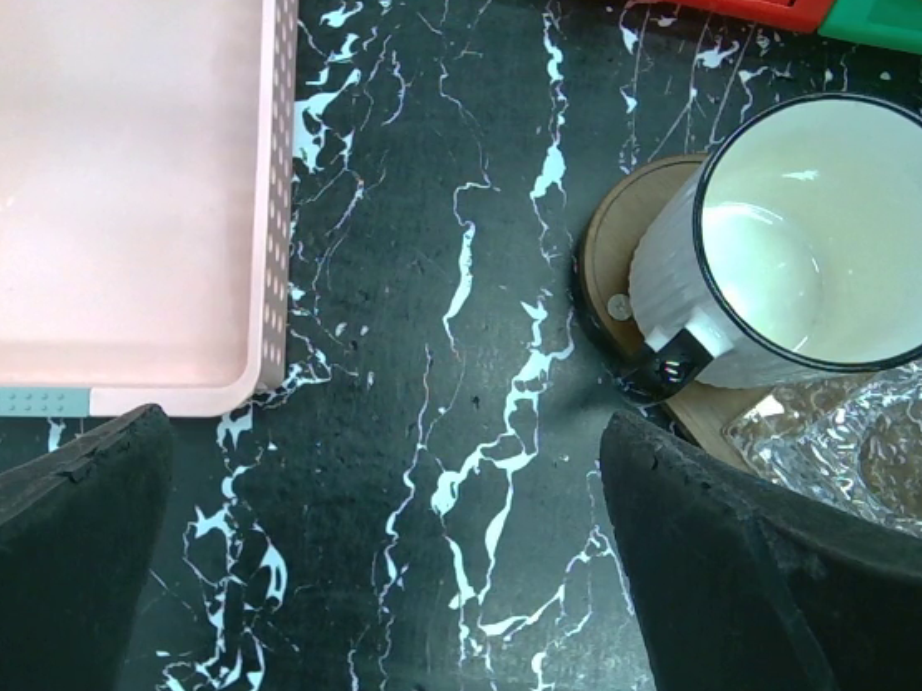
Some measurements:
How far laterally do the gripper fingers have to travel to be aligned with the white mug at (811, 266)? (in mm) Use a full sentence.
To be in line with the white mug at (811, 266), the fingertips should slide 177 mm to the right.
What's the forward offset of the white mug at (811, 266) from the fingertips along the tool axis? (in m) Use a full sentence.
Counting only the direction the gripper points, the white mug at (811, 266) is ahead of the jaw tips by 0.133 m.
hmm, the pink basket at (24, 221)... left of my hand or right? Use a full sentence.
In the photo, the pink basket at (24, 221) is found to the left of the gripper.
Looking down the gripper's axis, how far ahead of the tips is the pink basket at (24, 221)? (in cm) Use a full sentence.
Projected onto the approach axis, the distance from the fingertips to the pink basket at (24, 221) comes to 19.9 cm.
